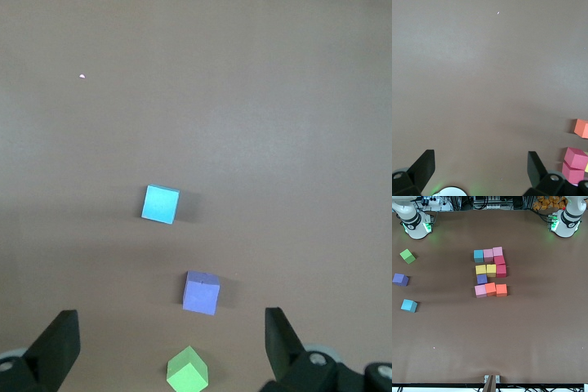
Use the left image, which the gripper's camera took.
Give the distance from the end effector fingertips to the purple cube near (201, 292). Reply in plain English.
=> The distance from the fingertips to the purple cube near (201, 292) is 0.448 m.
How far in front of the end effector tip, along its axis, is the light blue cube near (160, 203)? Reply in plain English.
=> In the pointing direction, the distance still to close between the jaws and the light blue cube near (160, 203) is 0.420 m.
How much left-right adjustment before the fingers are lined up with the light blue cube near (160, 203)? Reply in plain English.
=> To be in line with the light blue cube near (160, 203), the fingertips should slide 0.046 m to the left.
